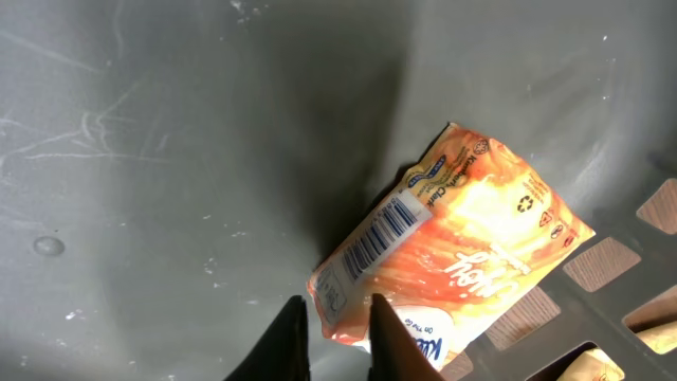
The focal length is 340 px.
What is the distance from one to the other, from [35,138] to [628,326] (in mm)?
173

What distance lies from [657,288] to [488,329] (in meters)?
0.05

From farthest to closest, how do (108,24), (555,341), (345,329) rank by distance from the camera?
(555,341)
(345,329)
(108,24)

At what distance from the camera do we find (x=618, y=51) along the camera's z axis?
102 millimetres

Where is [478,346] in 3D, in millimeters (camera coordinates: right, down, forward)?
(51, 57, 124)

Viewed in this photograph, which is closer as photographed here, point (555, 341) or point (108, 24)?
point (108, 24)

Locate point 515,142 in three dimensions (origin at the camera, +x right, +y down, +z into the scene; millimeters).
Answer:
(57, -16, 111)

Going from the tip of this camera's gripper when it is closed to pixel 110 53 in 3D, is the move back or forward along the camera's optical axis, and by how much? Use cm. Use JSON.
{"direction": "back", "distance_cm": 2.4}

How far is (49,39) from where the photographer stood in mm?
67

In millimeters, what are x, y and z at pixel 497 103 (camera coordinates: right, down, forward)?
(47, -26, 102)

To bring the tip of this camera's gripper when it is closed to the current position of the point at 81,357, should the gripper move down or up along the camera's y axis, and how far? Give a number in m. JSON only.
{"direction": "down", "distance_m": 0.020}

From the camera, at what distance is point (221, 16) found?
2.89 inches

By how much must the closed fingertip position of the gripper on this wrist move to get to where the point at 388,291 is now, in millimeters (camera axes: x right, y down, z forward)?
(14, -6, -2)

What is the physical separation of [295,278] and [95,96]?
7.6cm

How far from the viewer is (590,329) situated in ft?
0.36

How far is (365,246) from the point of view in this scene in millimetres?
98

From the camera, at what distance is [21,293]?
3.69 inches

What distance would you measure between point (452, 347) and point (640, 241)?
2.96 inches

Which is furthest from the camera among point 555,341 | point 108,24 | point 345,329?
point 555,341

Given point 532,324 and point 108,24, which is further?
point 532,324

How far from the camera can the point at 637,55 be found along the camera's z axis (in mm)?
103

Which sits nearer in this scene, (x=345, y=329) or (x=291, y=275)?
(x=345, y=329)

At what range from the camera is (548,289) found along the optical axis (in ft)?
0.41

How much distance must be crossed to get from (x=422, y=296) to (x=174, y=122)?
0.08 m

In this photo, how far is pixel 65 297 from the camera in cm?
9.8

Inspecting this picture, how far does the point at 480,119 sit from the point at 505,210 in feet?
0.10

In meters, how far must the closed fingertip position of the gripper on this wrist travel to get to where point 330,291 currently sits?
0.007
